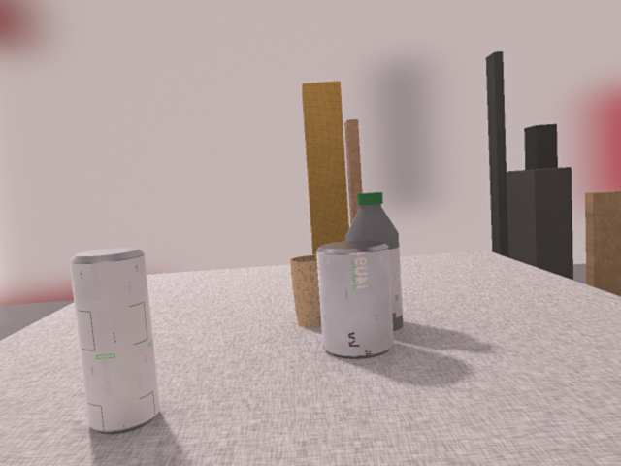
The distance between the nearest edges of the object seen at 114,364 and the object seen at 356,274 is 17 centimeters.
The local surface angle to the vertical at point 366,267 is 0 deg.
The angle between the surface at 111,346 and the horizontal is 90 deg.
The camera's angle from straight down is 84 deg.
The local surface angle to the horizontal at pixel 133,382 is 90 deg.
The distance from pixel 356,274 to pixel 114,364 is 23 centimeters.
